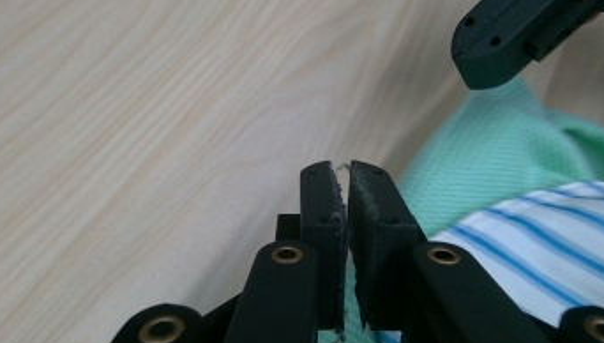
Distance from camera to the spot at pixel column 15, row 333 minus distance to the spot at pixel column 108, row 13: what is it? around -81 mm
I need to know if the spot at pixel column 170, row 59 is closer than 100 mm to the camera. nope
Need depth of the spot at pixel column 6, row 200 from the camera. around 171 mm
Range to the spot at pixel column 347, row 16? around 228 mm
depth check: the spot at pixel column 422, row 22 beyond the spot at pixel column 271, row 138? yep
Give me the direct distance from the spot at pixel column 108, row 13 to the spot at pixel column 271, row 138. around 133 mm
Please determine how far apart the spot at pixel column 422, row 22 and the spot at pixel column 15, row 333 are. around 248 mm
